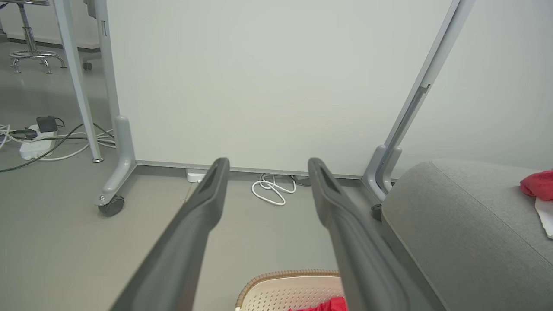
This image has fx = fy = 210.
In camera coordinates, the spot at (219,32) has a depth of twenty-three inches.
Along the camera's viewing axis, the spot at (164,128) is twenty-eight inches out.
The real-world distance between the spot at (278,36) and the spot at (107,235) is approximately twenty-nine inches.
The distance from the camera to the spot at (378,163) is thirty-six inches.
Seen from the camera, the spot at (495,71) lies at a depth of twenty-nine inches.
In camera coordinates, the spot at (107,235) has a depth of twenty-two inches.
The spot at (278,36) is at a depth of twenty-four inches.
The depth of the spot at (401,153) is thirty-six inches.
